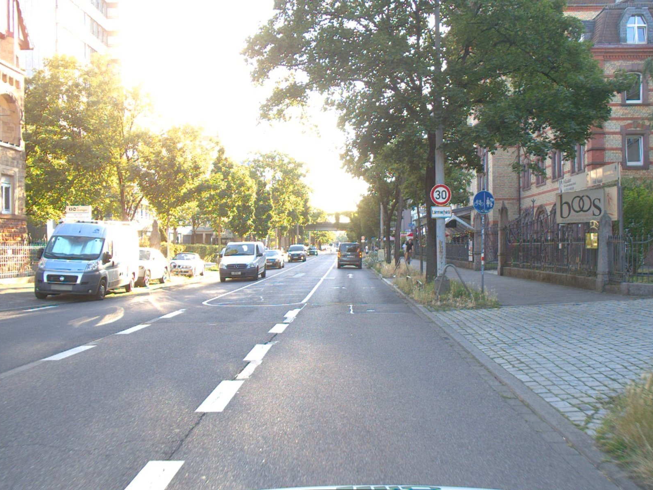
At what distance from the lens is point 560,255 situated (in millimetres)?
21288

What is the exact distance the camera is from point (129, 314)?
1609cm

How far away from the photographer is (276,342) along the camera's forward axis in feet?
34.7

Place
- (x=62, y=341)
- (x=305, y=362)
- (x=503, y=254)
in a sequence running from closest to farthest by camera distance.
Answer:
(x=305, y=362) → (x=62, y=341) → (x=503, y=254)

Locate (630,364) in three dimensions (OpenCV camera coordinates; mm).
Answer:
(3622, 1362, 7710)

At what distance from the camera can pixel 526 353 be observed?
8.87 m

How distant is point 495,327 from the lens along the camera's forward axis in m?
11.7

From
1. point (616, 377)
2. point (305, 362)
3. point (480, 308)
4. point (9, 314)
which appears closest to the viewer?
point (616, 377)

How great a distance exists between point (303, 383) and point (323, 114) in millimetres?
20192

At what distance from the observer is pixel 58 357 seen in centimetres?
943

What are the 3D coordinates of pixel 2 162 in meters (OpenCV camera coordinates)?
(-16.19, -3.92, 33.67)

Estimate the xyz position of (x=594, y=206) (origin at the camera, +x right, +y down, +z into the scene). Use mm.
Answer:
(8757, -1213, 21227)

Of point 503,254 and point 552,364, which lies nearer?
point 552,364

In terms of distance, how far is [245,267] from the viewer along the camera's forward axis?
33120 mm

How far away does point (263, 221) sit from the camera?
230 ft

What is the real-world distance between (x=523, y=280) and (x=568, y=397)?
16.9m

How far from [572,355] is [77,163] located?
134ft

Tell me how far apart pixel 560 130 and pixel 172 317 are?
10.5 m

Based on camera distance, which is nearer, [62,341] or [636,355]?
[636,355]

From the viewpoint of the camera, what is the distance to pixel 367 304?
17550 mm

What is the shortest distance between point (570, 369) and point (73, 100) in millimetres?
43190

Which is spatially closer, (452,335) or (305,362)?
(305,362)

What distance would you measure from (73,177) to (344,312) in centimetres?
3470
